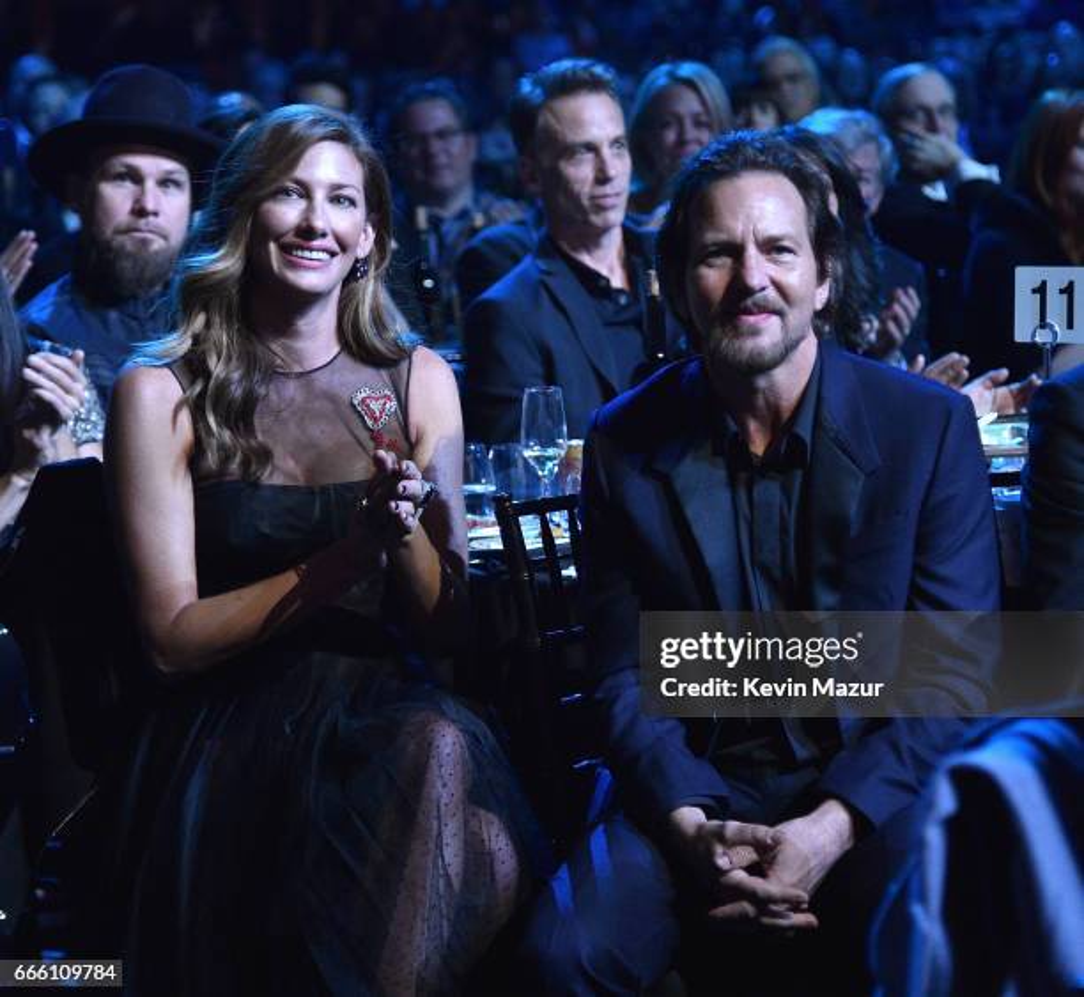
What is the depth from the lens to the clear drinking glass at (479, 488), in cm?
421.5
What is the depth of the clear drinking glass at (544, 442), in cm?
412.5
